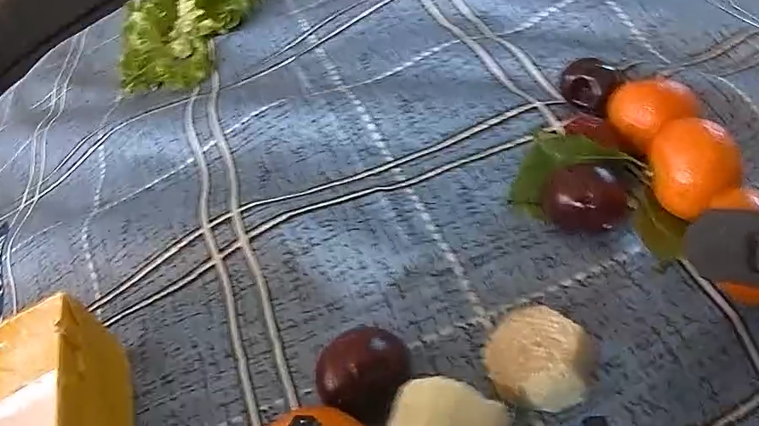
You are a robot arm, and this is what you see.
Can you estimate how wide the dark maroon round fruit at [582, 199] actually is? I need it in meters. No need to be exact.
Around 0.03 meters
Is it the blue plaid cloth at [327, 187] or the dark maroon round fruit at [582, 199] that's closer to the camera?
The dark maroon round fruit
